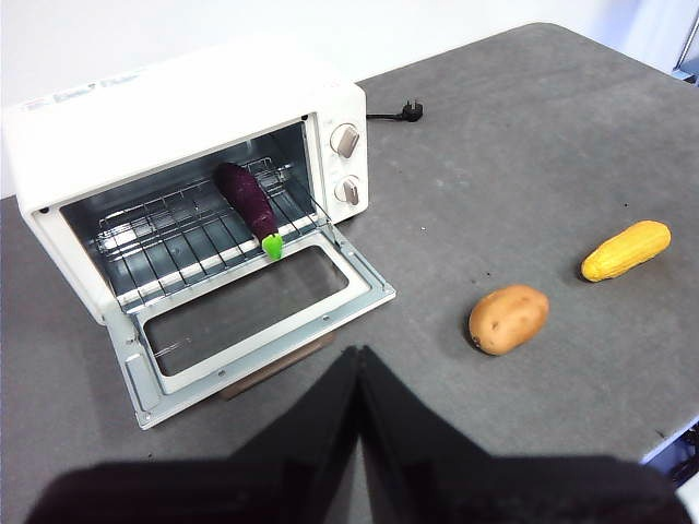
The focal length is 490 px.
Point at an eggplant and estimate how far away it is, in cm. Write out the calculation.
Position in the image: (236, 185)
Edge pixels: (242, 217), (267, 198)
Apparent size = √((267 - 242)² + (217 - 198)²) = 31 px
Real size ≈ 3.7 cm
Depth = focal length · real size / apparent size = 490 · 3.7 / 31 = 58.5 cm
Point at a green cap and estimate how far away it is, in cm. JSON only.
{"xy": [273, 242], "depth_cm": 54.4}
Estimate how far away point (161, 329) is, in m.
0.59
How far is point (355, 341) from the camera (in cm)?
57.2
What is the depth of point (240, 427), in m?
0.51
